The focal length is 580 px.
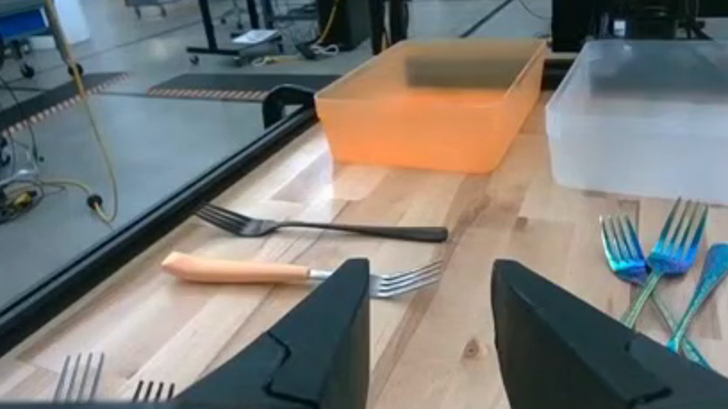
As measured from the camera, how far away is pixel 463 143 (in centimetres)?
51.0

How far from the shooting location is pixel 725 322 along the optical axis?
0.32m

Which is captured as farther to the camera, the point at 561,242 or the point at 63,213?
the point at 63,213

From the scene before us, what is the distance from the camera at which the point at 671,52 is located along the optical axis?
0.60 meters

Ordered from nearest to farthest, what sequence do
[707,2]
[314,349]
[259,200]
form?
[314,349] → [259,200] → [707,2]

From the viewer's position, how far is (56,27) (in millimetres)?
4478

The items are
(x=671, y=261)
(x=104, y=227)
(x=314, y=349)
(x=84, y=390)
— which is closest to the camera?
(x=314, y=349)

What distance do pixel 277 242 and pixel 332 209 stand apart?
0.06 metres

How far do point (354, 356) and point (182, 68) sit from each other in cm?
504.2

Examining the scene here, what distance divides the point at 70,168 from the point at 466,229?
311.4 cm

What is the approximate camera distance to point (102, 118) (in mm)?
3807

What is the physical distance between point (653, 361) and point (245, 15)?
576.3 centimetres

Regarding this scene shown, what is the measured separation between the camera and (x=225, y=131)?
10.972 feet

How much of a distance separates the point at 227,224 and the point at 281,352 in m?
0.43

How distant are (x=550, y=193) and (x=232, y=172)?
29.7 centimetres

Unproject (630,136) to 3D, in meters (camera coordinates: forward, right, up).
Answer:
(0.427, 0.201, 0.051)

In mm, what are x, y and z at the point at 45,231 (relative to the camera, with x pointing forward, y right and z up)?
(2482, -1349, -112)

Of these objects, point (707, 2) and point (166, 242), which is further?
point (707, 2)

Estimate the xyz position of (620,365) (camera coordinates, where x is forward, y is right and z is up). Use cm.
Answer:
(6.6, 3.0, -1.8)

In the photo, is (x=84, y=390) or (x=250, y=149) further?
(x=250, y=149)

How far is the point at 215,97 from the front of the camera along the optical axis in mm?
3966

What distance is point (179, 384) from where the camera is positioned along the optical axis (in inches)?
12.94

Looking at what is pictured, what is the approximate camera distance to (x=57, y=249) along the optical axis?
91.42 inches
